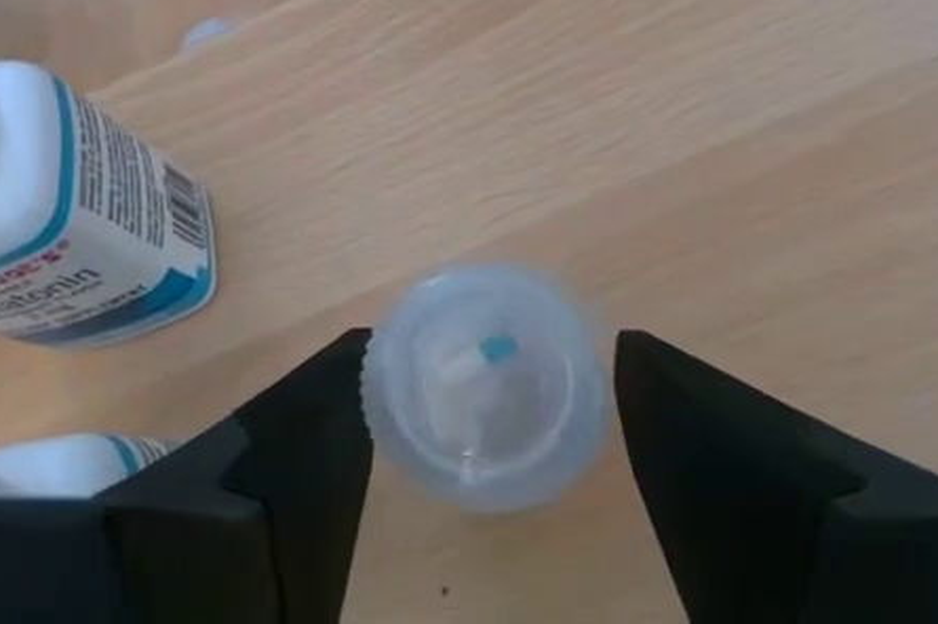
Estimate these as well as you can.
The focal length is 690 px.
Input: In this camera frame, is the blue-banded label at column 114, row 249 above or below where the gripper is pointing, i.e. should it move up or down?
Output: up
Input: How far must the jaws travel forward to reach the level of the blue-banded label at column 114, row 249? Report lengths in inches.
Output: 1.0
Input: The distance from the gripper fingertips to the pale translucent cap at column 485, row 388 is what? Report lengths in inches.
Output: 0.8
